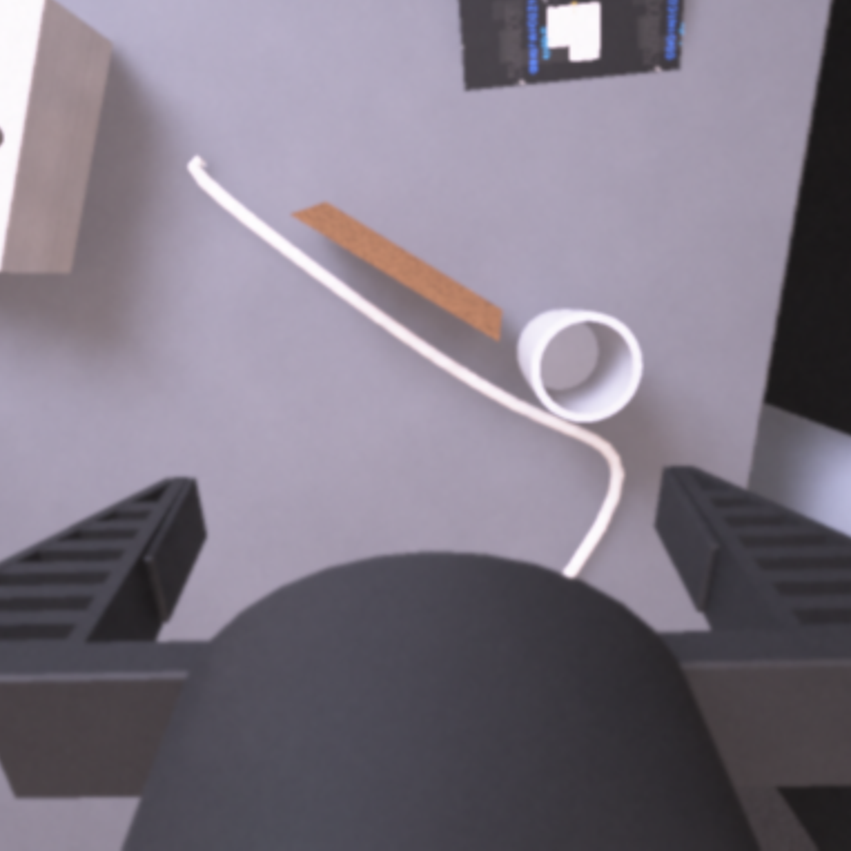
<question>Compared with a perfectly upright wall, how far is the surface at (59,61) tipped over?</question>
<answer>0 deg</answer>
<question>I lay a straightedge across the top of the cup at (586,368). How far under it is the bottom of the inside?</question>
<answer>6.1 cm</answer>
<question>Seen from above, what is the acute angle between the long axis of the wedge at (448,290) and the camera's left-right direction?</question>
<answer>31 deg</answer>
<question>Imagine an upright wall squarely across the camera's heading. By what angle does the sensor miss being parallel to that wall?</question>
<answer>78 deg</answer>
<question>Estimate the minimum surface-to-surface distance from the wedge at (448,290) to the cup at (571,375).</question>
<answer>1.4 cm</answer>
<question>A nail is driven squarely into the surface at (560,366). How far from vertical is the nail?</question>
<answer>0 deg</answer>
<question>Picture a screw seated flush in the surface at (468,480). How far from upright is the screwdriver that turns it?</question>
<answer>0 deg</answer>
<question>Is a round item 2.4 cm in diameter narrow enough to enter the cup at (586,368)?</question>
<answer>yes</answer>
